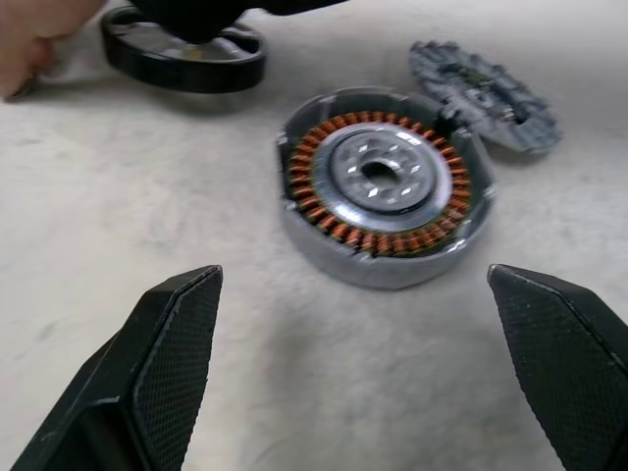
Between the motor housing near (384, 199) and the surface at (61, 124), the more distant from the lens is the surface at (61, 124).
Of the surface at (124, 62) and the lid near (484, 95), the camera is farther from the lid near (484, 95).
Of the surface at (363, 103) and the surface at (387, 383), the one with the larger depth is the surface at (363, 103).
The surface at (157, 78) is at a depth of 16.9 cm.
The surface at (255, 94) sits 20.9 cm from the camera.
The camera sees the surface at (183, 131) at a depth of 19.1 cm.
